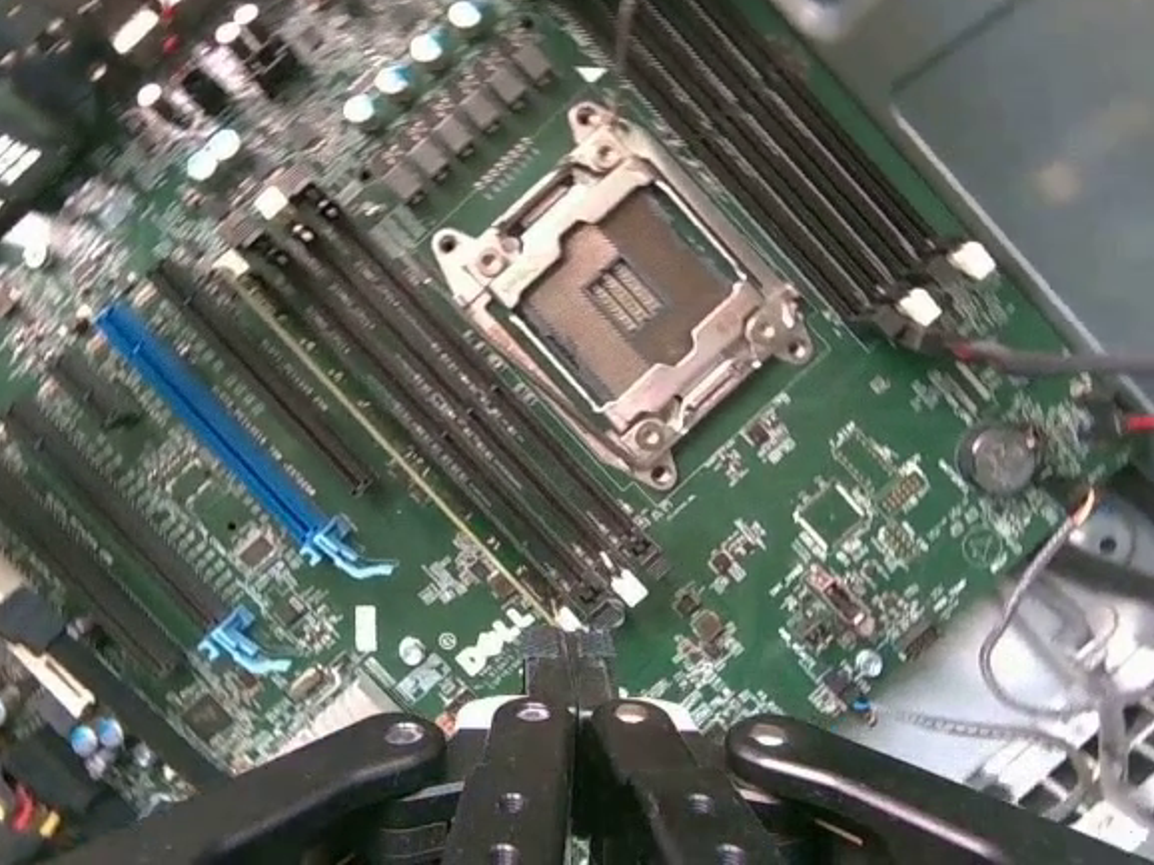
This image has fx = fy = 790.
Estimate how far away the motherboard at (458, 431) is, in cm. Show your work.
Real span ~ 30.5 cm
Endpoints: (87, 763), (841, 90)
Apparent span = sqrt((841 - 87)**2 + (763 - 90)**2) = 1011 px
Depth = focal length * real span / apparent span = 790 * 30.5 / 1011 = 23.8 cm
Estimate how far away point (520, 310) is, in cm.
23.5
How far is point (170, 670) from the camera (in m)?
0.23
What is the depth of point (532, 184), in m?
0.24
